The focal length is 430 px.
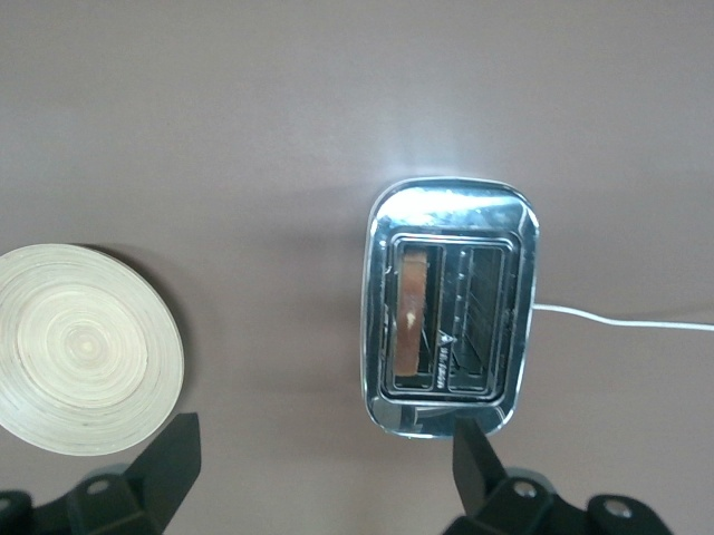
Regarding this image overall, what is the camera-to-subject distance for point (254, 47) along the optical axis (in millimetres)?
527

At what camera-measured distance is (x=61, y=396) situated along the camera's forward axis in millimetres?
616

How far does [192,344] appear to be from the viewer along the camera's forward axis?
607 mm

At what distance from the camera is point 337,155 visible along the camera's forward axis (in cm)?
54.9

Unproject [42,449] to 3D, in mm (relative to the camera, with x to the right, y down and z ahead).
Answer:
(-480, 274, 648)

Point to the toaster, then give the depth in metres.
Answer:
(452, 307), 0.395 metres

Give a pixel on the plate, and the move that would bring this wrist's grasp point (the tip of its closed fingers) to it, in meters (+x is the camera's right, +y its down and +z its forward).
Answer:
(84, 347), offset (-0.379, 0.051, 0.441)

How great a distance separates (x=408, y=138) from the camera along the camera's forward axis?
542 mm

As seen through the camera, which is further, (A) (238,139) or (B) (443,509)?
(B) (443,509)

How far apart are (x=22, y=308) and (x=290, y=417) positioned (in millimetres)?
398

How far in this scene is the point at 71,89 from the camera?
0.543m

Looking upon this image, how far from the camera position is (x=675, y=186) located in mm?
542

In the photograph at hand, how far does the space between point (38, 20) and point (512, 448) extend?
0.842 meters

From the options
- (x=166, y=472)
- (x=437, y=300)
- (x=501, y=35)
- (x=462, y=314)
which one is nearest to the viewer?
(x=166, y=472)

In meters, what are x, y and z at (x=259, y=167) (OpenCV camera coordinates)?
(-0.129, -0.131, 0.555)

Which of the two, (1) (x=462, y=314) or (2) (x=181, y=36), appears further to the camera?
(2) (x=181, y=36)

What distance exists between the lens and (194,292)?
0.592 m

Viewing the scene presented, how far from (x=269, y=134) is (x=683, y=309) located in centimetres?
59.3

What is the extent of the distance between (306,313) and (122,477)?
480 millimetres
